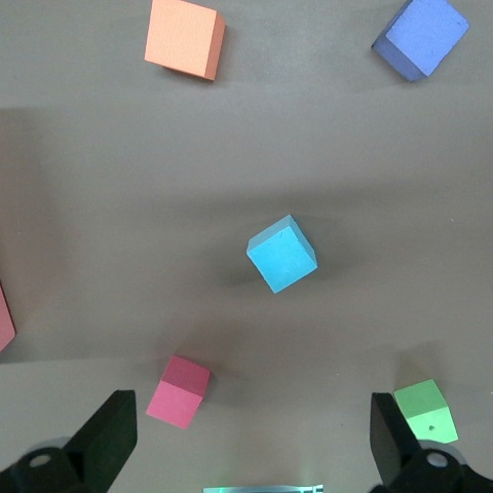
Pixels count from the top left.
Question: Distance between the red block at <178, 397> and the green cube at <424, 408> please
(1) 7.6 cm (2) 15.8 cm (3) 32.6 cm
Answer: 3

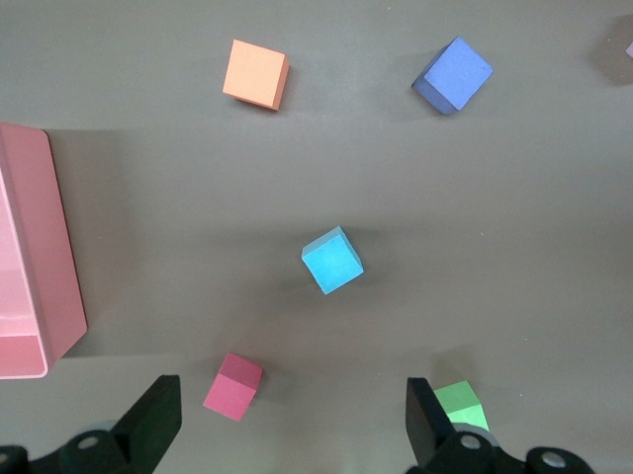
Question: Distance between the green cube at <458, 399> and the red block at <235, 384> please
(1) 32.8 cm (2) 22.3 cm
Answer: 1

